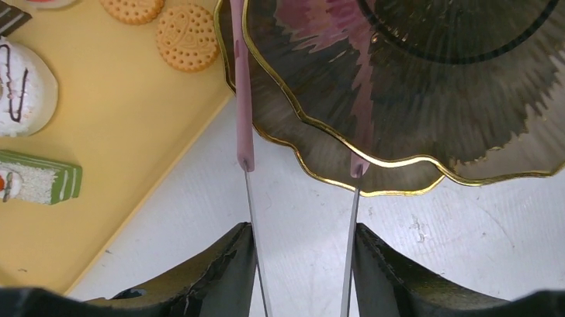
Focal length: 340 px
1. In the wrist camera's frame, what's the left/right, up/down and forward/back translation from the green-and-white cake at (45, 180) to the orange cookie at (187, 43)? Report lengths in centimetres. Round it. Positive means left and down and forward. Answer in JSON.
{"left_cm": -10, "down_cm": -10, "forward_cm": 1}
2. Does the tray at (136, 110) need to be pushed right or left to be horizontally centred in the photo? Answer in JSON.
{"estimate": "right"}
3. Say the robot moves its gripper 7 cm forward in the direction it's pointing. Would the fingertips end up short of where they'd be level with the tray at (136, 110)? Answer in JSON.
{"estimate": true}
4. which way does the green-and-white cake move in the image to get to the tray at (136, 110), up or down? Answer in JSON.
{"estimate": "up"}
